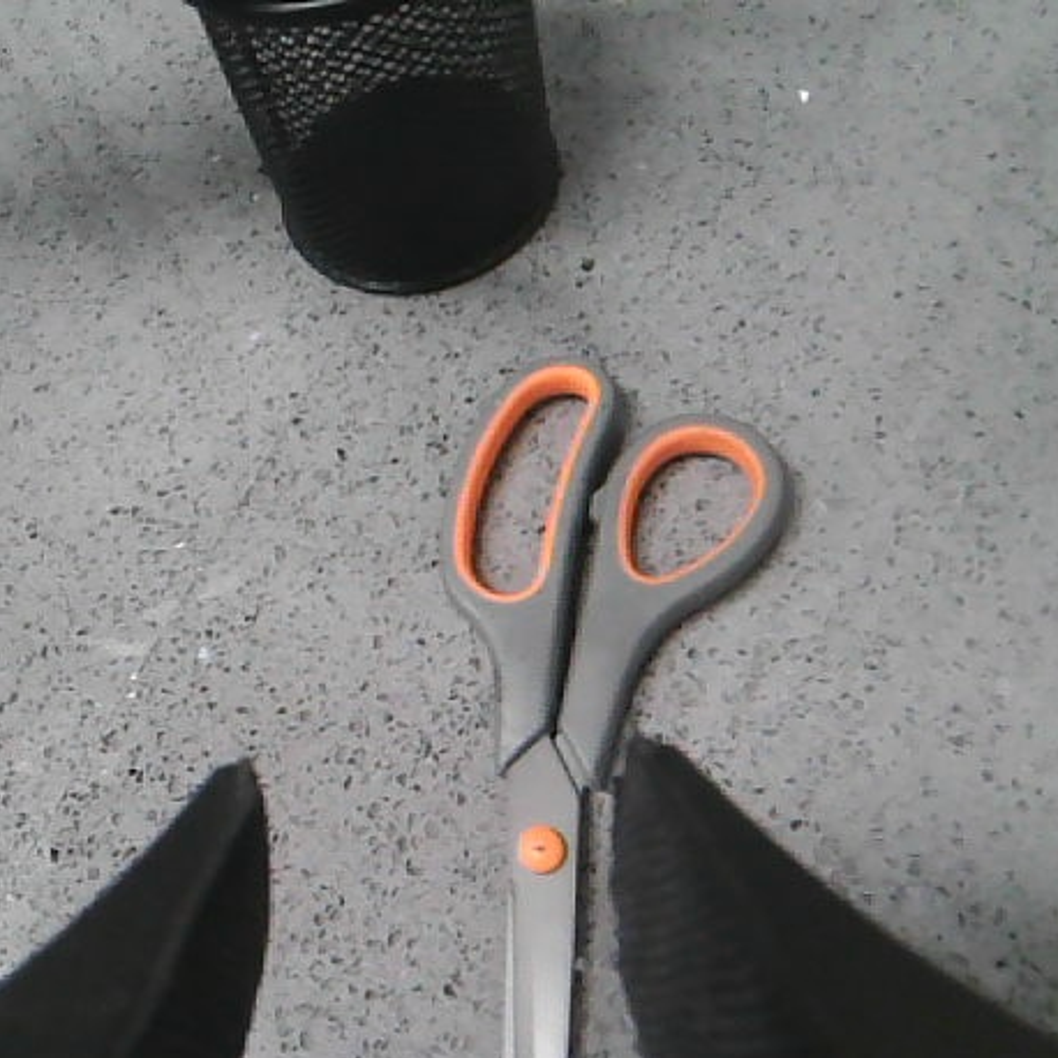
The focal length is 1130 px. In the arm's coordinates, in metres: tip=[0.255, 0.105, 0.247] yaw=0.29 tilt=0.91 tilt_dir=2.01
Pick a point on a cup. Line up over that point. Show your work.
Cup: at (396, 128)
Spot straight below the gripper: (580, 1012)
Error right in the image ~ -0.022 m
Error up in the image ~ 0.193 m
Image right, in the arm's axes = (cos(yaw), sin(yaw)) = (cos(0.29), sin(0.29)) = (0.958, 0.286)
Image up, in the arm's axes = (-sin(yaw), cos(yaw)) = (-0.286, 0.958)
Move = error right * image right + error up * image up = -0.022 * (0.958, 0.286) + 0.193 * (-0.286, 0.958) = (-0.076, 0.179) m
New position = tip + move = (0.255, 0.105) + (-0.076, 0.179) = (0.179, 0.284) m
Length of the move = sqrt((-0.076)**2 + 0.179**2) = 0.194 m
Lined up before moving (within 0.02 m)? 0.194 >= 0.02, so no
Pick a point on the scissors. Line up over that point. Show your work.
Scissors: at (560, 696)
Spot straight below the gripper: (580, 1012)
Error right in the image ~ 0.002 m
Error up in the image ~ 0.064 m
Image right, in the arm's axes = (cos(yaw), sin(yaw)) = (cos(0.29), sin(0.29)) = (0.958, 0.286)
Image up, in the arm's axes = (-sin(yaw), cos(yaw)) = (-0.286, 0.958)
Move = error right * image right + error up * image up = 0.002 * (0.958, 0.286) + 0.064 * (-0.286, 0.958) = (-0.016, 0.062) m
New position = tip + move = (0.255, 0.105) + (-0.016, 0.062) = (0.239, 0.167) m
Length of the move = sqrt((-0.016)**2 + 0.062**2) = 0.064 m
Lined up before moving (within 0.02 m)? 0.064 >= 0.02, so no
